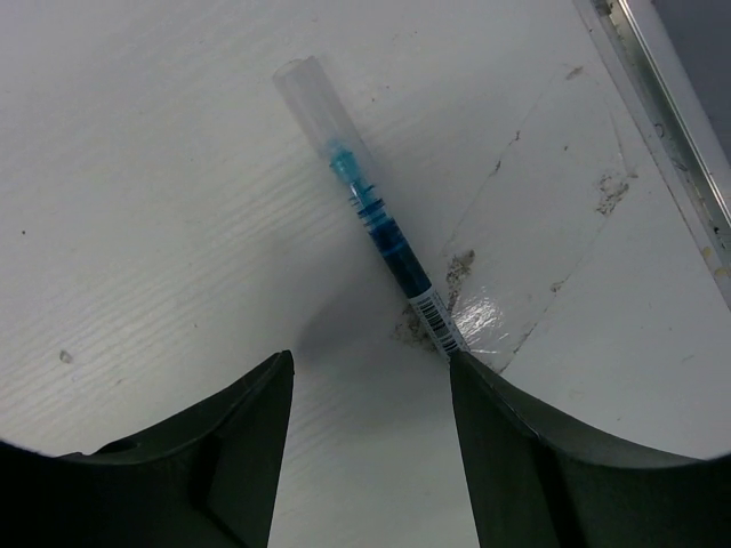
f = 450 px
the rail at 668,126 observed depth - 15.6 centimeters.
point-to-point distance the point at 490,413–the rail at 668,126 - 12.8 centimeters.
range to the point at 351,324 - 16.0 centimeters.
the point at 260,94 camera range - 14.4 centimeters.
camera range to the point at 490,413 - 10.0 centimeters.
depth of the point at 689,276 - 16.3 centimeters.
sensor-to-point at 396,473 distance - 17.2 centimeters.
straight-line distance the point at 689,276 to the point at 260,94 - 16.4 centimeters.
